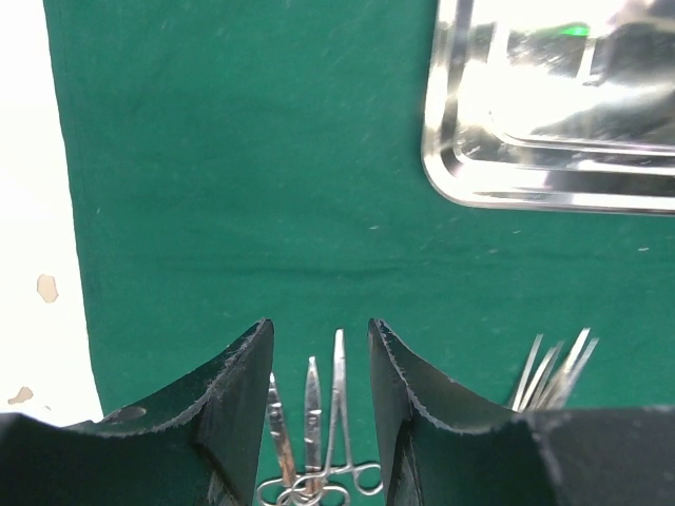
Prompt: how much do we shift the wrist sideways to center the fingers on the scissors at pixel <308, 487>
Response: Looks like 0.7 inches to the left.

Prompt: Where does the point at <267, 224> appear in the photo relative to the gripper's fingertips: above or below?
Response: The point at <267, 224> appears above the gripper's fingertips in the photo.

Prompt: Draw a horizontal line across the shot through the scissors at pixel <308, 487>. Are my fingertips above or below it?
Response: In the shot, the fingertips are above the scissors at pixel <308, 487>.

